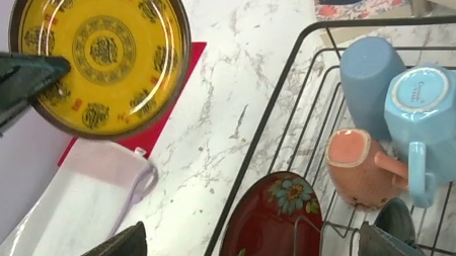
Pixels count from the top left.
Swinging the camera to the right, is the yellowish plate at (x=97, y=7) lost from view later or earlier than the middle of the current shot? earlier
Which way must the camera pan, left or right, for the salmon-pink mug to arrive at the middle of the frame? right
